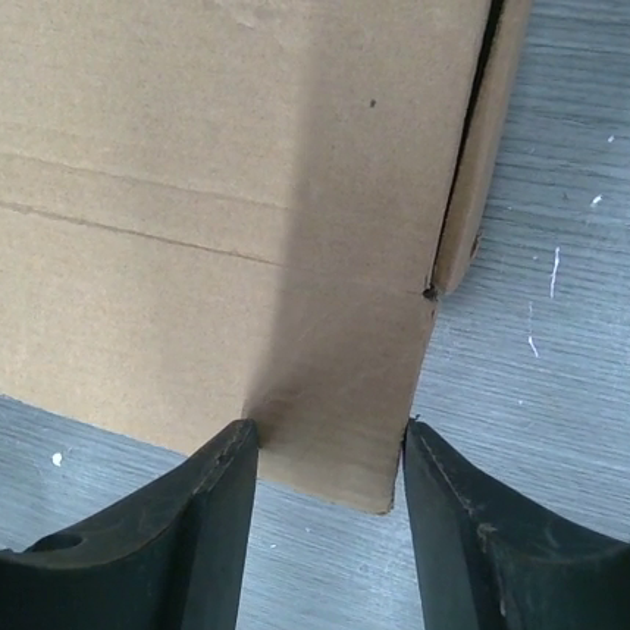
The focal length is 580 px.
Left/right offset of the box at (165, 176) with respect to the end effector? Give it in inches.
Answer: left by 1.5
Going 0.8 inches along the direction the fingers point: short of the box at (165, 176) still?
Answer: yes
